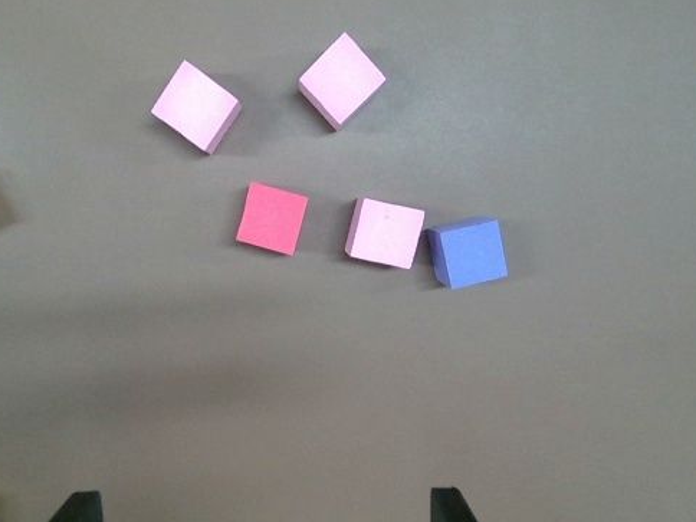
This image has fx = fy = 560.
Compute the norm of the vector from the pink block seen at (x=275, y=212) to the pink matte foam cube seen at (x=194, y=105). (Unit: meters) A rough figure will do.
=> approx 0.13 meters
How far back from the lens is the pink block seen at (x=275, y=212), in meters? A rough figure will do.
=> The depth is 0.56 meters.
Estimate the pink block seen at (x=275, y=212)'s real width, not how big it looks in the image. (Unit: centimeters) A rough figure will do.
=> Roughly 6 centimeters.
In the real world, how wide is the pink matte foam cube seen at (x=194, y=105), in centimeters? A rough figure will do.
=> Around 7 centimeters across.
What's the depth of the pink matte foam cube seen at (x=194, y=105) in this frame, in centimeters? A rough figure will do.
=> It's roughly 53 centimeters from the lens.
